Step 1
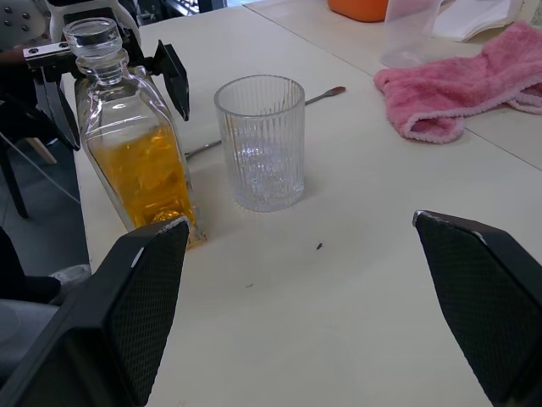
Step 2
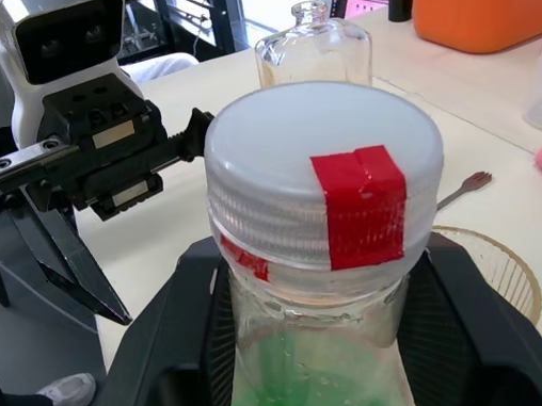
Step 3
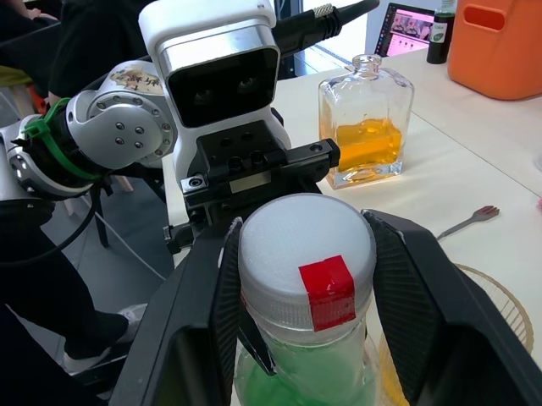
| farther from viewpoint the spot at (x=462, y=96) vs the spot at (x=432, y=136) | spot at (x=462, y=96) |
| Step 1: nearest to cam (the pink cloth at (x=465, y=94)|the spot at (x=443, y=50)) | pink cloth at (x=465, y=94) |
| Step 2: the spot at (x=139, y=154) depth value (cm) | 18.8 |
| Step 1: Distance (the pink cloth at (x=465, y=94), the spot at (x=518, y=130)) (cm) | 6.5 |
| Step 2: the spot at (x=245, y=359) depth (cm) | 8.7 |
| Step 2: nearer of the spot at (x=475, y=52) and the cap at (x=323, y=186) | cap at (x=323, y=186) |
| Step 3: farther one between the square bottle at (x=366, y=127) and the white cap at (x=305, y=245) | square bottle |
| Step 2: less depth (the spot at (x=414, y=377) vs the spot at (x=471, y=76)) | spot at (x=414, y=377) |
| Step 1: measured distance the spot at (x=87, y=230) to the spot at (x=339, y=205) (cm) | 21.7 |
